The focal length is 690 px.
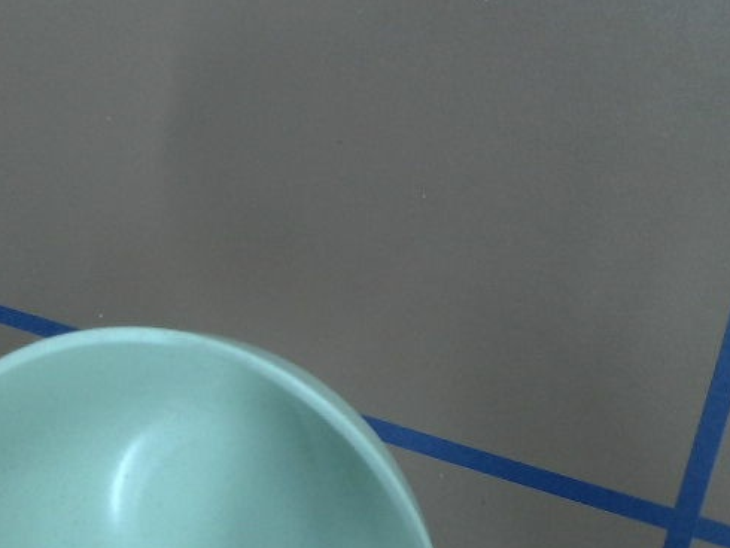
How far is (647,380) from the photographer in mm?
294

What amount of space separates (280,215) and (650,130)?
0.559ft

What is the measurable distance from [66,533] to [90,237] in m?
0.204

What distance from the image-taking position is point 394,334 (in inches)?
12.68

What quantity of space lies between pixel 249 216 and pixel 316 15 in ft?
0.329

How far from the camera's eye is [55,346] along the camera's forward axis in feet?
0.549

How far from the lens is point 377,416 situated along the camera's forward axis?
1.075ft

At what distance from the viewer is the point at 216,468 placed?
0.195 meters

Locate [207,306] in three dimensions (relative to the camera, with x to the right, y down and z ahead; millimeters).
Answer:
(-79, 16, 346)

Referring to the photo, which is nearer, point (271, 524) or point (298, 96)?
point (271, 524)

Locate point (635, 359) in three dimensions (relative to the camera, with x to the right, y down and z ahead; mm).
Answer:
(116, 37, 295)

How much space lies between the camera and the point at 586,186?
294 mm

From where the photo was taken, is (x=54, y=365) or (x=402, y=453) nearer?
(x=54, y=365)

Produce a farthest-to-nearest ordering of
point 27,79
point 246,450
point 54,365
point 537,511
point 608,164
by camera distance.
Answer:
point 27,79 > point 537,511 > point 608,164 > point 246,450 > point 54,365

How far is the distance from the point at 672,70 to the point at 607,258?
8.2 centimetres

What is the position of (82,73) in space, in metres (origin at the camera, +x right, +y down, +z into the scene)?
(-0.145, -0.103, 0.354)

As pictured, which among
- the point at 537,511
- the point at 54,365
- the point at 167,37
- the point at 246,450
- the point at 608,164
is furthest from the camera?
the point at 167,37

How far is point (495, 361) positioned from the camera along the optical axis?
1.019 ft

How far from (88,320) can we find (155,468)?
19.3 cm

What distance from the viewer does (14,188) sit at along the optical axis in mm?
371

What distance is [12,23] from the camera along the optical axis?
0.362m

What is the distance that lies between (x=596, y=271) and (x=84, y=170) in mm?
259

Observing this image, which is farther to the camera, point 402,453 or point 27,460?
point 402,453
